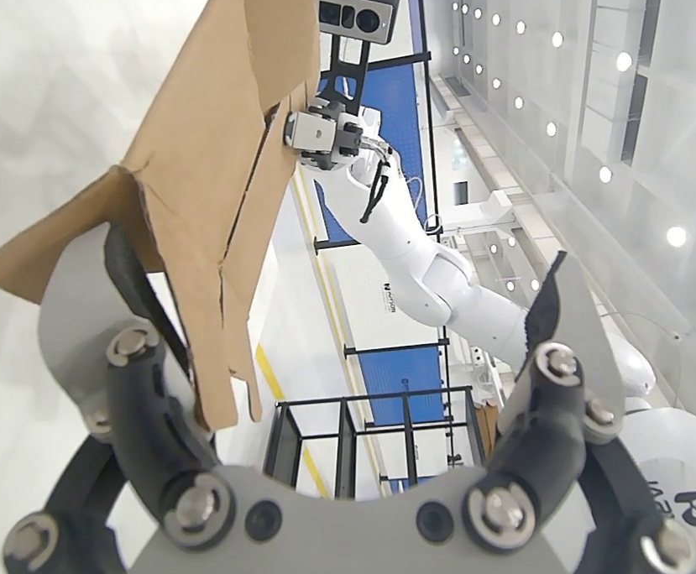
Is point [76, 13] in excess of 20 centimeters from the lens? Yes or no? yes
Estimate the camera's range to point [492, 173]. roughly 614.2 centimeters
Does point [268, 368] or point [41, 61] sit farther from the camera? point [268, 368]
